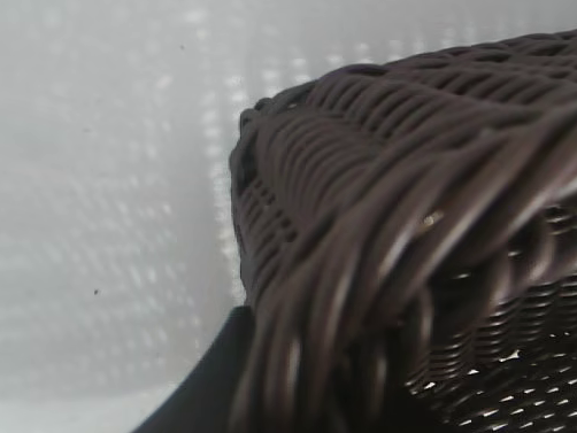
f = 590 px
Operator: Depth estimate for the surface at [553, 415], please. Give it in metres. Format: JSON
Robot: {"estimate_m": 0.220}
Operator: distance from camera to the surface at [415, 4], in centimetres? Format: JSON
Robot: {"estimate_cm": 16.9}
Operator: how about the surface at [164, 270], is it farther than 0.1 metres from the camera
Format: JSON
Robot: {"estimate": true}
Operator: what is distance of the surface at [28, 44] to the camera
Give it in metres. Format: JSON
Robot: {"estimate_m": 0.139}
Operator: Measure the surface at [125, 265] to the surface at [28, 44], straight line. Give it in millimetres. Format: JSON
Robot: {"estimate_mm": 64}
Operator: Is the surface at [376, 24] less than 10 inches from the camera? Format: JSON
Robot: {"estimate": true}
